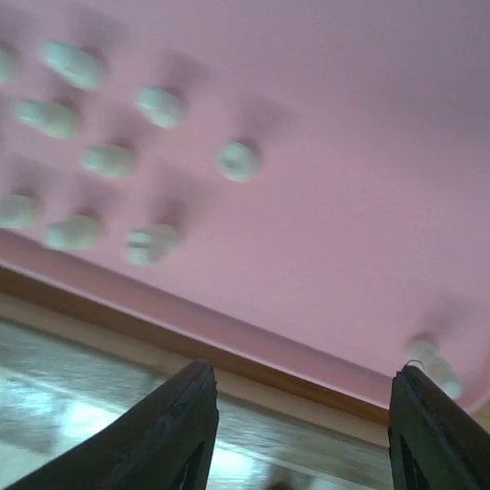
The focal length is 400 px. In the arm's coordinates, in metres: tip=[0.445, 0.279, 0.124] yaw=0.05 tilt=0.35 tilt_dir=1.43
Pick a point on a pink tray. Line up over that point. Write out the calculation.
Pink tray: at (436, 137)
Spot straight below the gripper: (295, 291)
Gap right in the picture ≈ 0.069 m
Gap up in the picture ≈ 0.076 m
Picture right, in the arm's axes = (cos(yaw), sin(yaw)) = (cos(0.05), sin(0.05)) = (0.999, 0.050)
Picture up, in the arm's axes = (-sin(yaw), cos(yaw)) = (-0.050, 0.999)
Move = gap right * picture right + gap up * picture up = 0.069 * (0.999, 0.050) + 0.076 * (-0.050, 0.999) = (0.065, 0.079) m
Target = tip + move = (0.445, 0.279) + (0.065, 0.079) = (0.510, 0.358) m
Distance to move = sqrt(0.065^2 + 0.079^2) = 0.102 m
Lined up before moving (within 0.02 m)? 0.102 >= 0.02, so no
